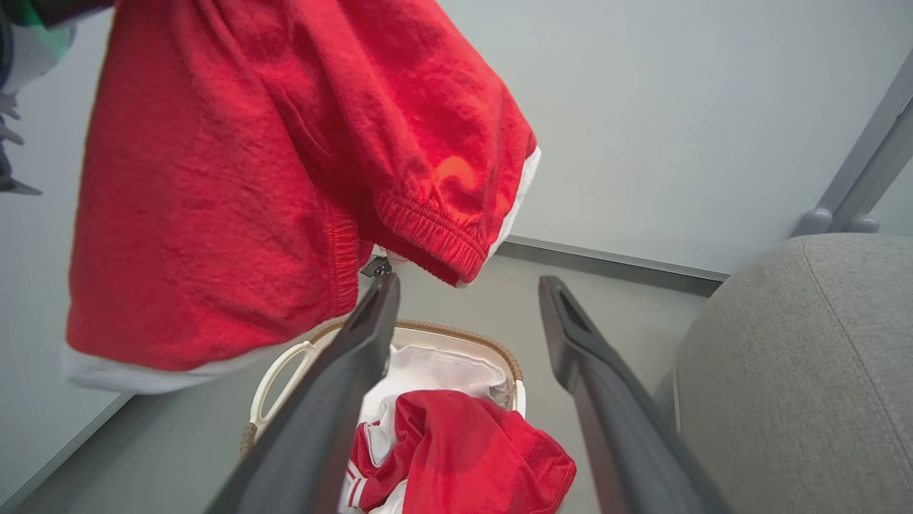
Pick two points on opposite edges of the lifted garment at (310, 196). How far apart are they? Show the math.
Physical size ~ 18.3 cm
Edge pixels: (80, 196), (523, 196)
Size in the image = 523 - 80 = 443 px
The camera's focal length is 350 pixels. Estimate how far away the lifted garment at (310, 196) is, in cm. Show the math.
Depth = focal length * physical size / size in the image = 350 * 18.3 / 443 = 14.5 cm
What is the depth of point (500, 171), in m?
0.179
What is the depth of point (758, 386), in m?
0.274
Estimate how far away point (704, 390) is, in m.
0.354
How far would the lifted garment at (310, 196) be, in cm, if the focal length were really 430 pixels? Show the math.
Depth = focal length * physical size / size in the image = 430 * 18.3 / 443 = 17.8 cm
